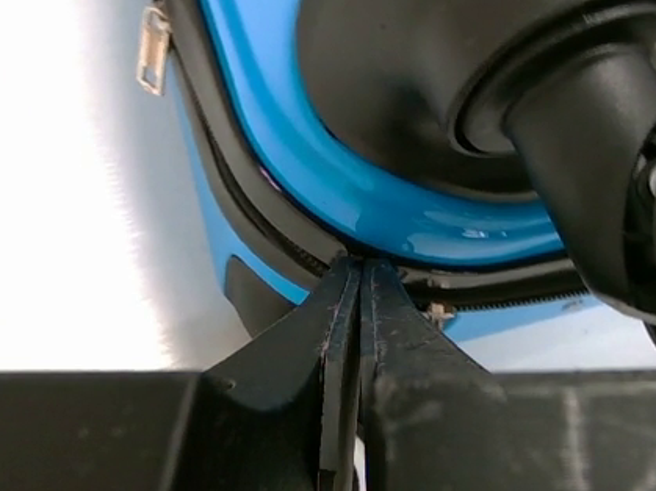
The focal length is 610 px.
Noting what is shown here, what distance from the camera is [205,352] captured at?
0.263 m

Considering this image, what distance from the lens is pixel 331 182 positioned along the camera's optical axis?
0.142 m

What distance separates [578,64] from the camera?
0.280ft

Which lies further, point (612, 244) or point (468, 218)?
point (468, 218)

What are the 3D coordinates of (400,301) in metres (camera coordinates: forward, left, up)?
(0.111, -0.013, -0.010)

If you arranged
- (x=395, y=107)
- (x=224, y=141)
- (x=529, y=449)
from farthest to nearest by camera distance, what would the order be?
1. (x=224, y=141)
2. (x=395, y=107)
3. (x=529, y=449)

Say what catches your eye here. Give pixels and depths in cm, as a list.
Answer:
- luggage [273,7]: 13.0 cm

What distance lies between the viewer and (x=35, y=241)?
269mm

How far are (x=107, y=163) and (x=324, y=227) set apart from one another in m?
0.179

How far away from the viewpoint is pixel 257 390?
0.073 meters

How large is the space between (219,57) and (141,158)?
15.7 cm

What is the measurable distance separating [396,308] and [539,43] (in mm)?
49

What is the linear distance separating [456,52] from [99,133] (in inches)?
9.74

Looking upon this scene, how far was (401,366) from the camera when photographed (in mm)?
81

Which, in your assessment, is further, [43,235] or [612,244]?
[43,235]

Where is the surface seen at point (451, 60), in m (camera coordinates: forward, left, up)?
(0.091, -0.019, 0.029)

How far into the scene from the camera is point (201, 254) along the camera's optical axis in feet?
0.930

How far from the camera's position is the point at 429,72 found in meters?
0.098
